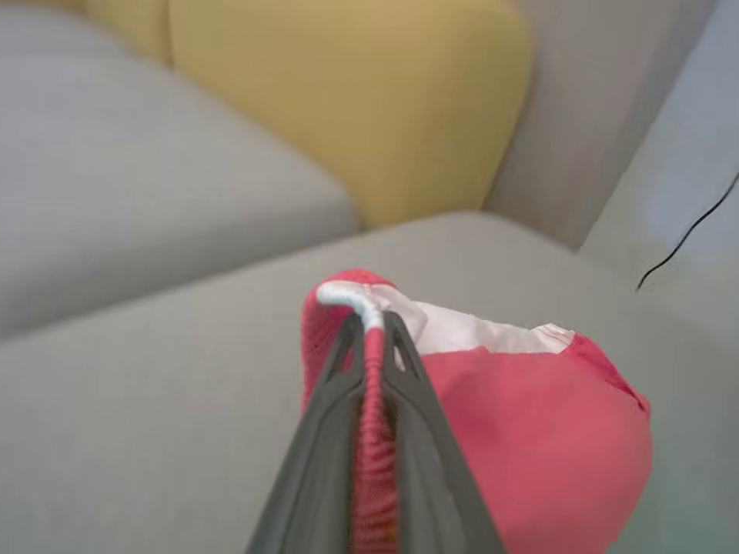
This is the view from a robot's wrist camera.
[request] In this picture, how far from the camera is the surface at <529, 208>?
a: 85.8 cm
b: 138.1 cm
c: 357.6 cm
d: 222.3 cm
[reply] a
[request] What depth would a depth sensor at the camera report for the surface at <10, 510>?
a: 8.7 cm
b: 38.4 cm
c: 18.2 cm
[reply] c
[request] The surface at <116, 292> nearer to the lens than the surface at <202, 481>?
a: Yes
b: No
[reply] b
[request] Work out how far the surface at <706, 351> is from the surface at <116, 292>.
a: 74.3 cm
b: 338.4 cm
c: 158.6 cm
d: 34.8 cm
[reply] a
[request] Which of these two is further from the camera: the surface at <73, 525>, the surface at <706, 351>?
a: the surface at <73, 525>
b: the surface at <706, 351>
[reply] b
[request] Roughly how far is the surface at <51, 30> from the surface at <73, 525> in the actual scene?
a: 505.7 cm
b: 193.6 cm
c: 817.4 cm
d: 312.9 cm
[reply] b
